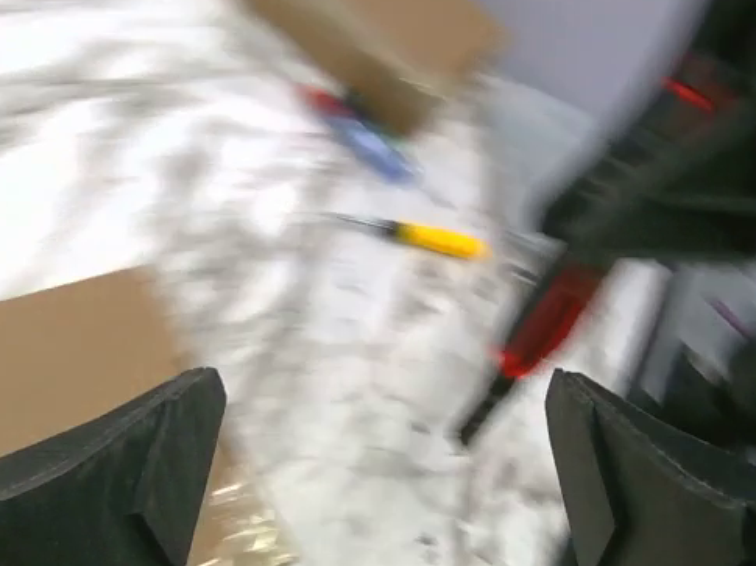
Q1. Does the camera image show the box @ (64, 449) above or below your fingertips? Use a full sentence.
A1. In the camera image, the box @ (64, 449) is below the fingertips.

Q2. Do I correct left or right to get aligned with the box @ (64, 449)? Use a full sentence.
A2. In the photo, the box @ (64, 449) is found to the left of the gripper.

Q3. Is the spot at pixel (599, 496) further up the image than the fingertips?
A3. No.

